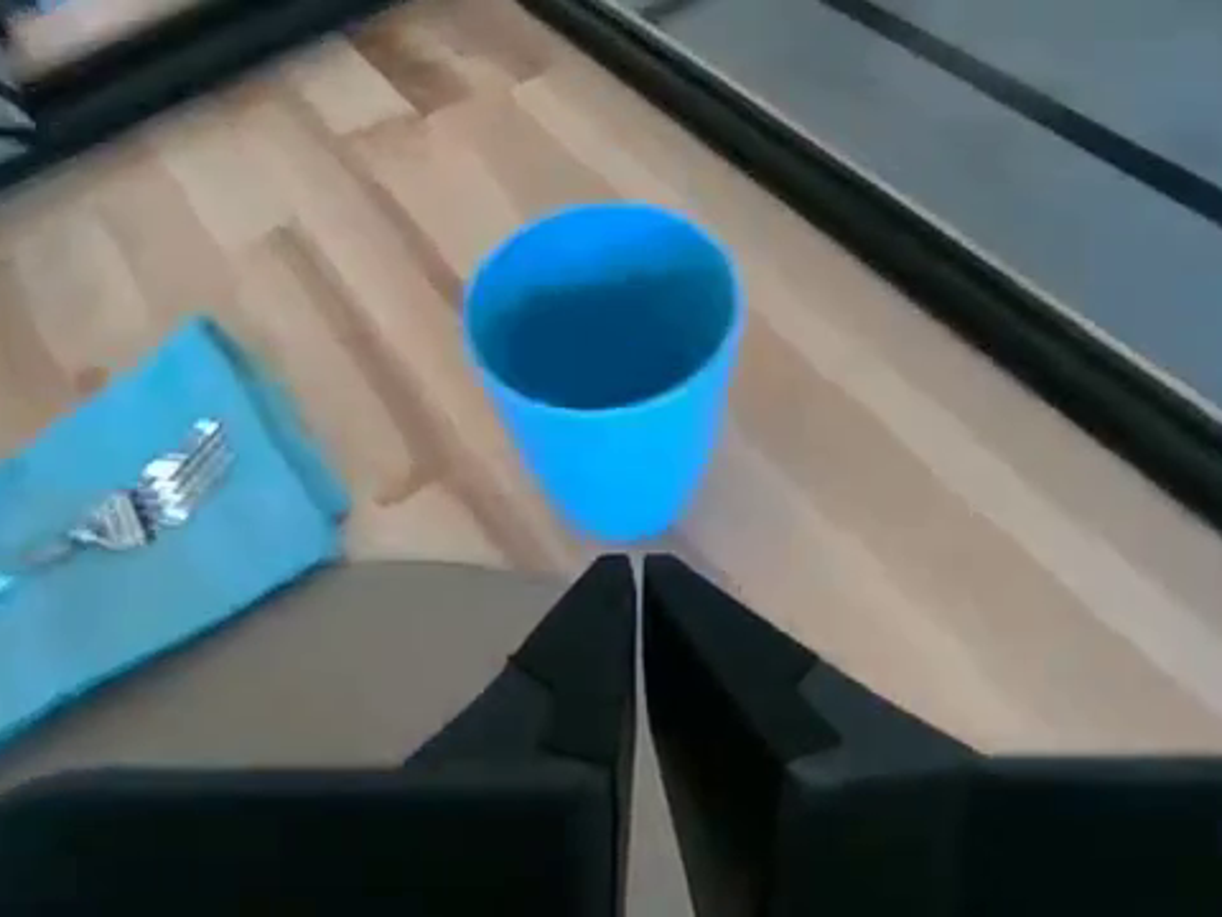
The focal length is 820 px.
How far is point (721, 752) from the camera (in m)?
0.069
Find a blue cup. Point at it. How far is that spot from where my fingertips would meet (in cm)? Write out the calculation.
Where the fingertips would meet: at (644, 599), depth ≈ 10.9 cm
Blue cup: at (602, 301), depth ≈ 27.3 cm
Ahead = object depth - fingertip depth = 27.3 - 10.9 = 16.4 cm
Right of the fingertips ≈ 0.2 cm
Down from the fingertips ≈ -7.1 cm
Distance = √(ahead² + right² + down²) = √(16.4² + 0.2² + (-7.1)²) = 17.9 cm
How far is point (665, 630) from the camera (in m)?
0.084
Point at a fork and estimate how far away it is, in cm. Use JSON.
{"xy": [133, 513], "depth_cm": 32.5}
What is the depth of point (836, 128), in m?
1.647
